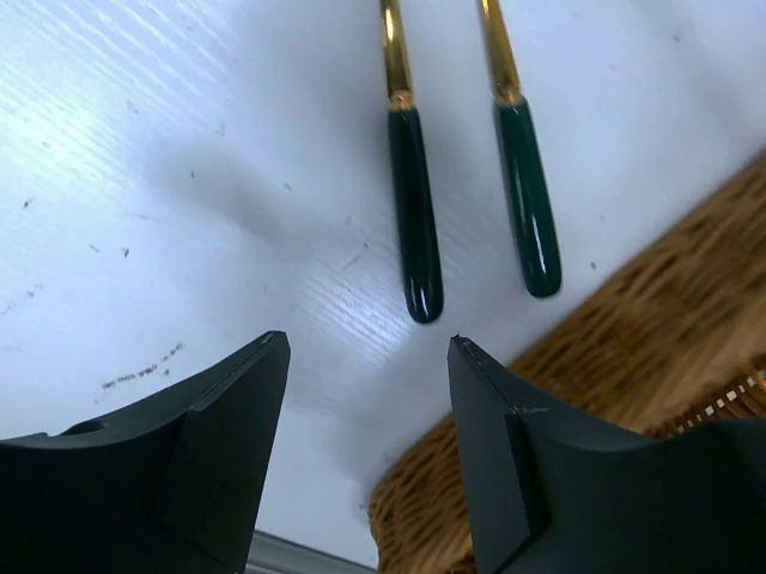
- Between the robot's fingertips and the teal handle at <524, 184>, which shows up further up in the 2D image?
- The teal handle at <524, 184>
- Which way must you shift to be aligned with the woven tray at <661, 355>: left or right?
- Right
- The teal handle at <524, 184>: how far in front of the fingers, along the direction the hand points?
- Around 2.0 inches
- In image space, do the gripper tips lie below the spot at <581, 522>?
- No
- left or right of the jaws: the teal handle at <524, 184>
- Right
